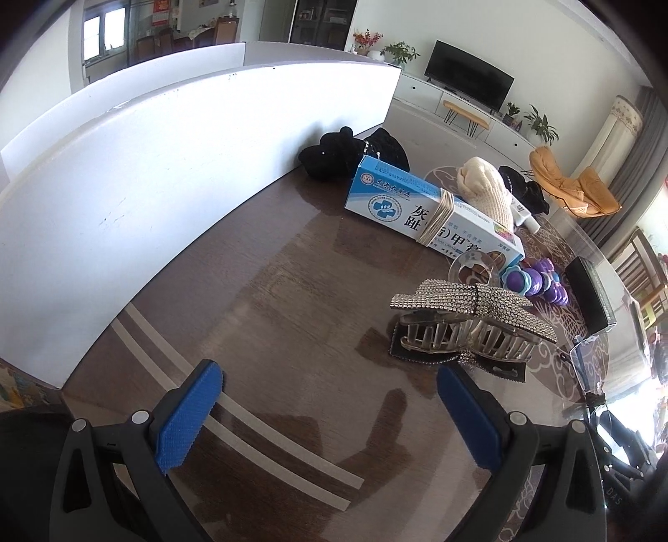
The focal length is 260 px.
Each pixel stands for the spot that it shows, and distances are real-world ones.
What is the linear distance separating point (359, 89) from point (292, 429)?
0.301m

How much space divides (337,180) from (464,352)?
0.568 feet

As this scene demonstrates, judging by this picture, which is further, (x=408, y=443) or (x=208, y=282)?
(x=208, y=282)

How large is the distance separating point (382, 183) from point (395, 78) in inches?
10.05

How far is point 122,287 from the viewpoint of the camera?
0.111 m

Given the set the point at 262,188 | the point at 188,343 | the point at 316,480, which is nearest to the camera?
the point at 316,480

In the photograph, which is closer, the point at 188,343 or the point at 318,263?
the point at 188,343

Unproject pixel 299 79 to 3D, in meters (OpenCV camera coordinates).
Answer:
(-0.019, -0.146, 0.135)

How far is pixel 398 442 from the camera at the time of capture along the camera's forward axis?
0.366ft

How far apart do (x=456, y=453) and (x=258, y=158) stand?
22.7 centimetres

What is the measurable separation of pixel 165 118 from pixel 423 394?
0.190 m

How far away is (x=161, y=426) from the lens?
2.34 inches

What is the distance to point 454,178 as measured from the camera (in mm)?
278

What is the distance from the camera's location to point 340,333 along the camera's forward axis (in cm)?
13.9

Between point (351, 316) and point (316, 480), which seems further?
point (351, 316)

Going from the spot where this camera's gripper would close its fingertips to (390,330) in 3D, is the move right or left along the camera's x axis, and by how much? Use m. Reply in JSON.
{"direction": "right", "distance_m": 0.037}

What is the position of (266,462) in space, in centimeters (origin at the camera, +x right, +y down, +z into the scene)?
(-2.8, 8.0, 9.7)

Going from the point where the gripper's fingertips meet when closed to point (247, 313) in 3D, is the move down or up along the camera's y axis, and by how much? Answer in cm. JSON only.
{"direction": "up", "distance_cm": 2.2}

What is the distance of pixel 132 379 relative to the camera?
0.101m

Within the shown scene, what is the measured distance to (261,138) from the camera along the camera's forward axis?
0.148 meters

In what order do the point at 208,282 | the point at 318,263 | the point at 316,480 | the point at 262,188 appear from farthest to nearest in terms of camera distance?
the point at 262,188, the point at 318,263, the point at 208,282, the point at 316,480

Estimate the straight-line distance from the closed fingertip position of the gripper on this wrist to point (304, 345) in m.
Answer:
0.013

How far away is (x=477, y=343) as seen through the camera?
0.376 ft

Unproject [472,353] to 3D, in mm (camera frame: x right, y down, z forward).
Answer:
(79, 34, 120)

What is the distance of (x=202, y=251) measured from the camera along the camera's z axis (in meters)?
0.151

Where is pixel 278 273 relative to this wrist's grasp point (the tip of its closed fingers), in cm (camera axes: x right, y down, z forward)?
(-2.9, -4.4, 2.2)

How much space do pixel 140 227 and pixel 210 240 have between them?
5.5 cm
